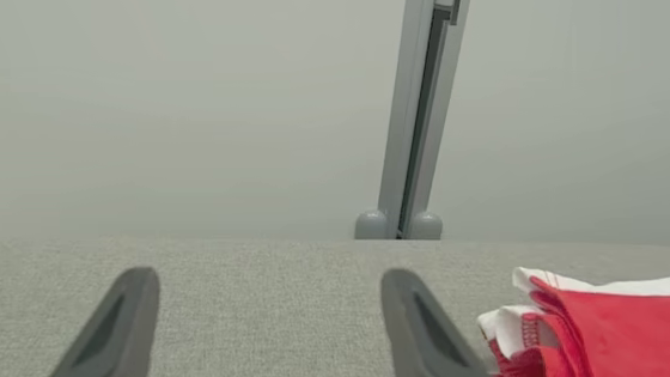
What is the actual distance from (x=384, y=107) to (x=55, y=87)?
0.370 m

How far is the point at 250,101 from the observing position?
26.47 inches

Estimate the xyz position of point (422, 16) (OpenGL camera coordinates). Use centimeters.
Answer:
(9.3, 18.2, -65.5)

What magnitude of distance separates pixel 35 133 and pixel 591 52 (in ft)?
2.077

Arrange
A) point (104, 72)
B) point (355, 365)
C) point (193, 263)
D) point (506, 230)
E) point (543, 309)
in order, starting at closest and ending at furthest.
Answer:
point (543, 309) → point (355, 365) → point (193, 263) → point (104, 72) → point (506, 230)

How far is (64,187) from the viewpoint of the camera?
0.694 m

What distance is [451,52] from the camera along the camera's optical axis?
0.673m

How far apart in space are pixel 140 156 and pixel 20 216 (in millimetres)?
177

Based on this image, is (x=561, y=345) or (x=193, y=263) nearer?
(x=561, y=345)

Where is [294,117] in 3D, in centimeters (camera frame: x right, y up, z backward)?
(-4.5, 8.0, -68.4)

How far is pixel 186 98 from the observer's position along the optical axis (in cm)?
66.4

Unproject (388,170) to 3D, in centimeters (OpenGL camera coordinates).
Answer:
(6.5, 2.1, -72.3)

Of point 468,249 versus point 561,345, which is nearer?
point 561,345

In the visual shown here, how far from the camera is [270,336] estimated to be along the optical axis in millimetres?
309

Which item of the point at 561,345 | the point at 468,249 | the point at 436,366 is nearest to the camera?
the point at 436,366

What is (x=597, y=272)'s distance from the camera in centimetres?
40.4

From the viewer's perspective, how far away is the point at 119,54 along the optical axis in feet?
2.092

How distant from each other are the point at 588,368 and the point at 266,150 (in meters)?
0.529

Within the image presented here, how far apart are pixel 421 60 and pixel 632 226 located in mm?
362

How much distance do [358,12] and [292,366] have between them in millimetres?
452

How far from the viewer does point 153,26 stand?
0.630 metres

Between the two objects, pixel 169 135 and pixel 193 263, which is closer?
pixel 193 263

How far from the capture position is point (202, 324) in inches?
12.45
